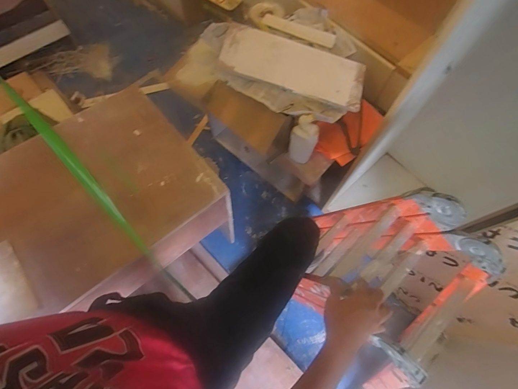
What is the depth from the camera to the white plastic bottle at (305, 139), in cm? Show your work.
Edges: (312, 115), (291, 159)
True size parallel to the image plane ≈ 18.6 cm
Apparent size = √((312 - 291)² + (159 - 115)²) = 49 px
Focal length ≈ 290 px
Distance from the camera = focal length × true size / apparent size = 290 × 18.6 / 49 = 110.1 cm
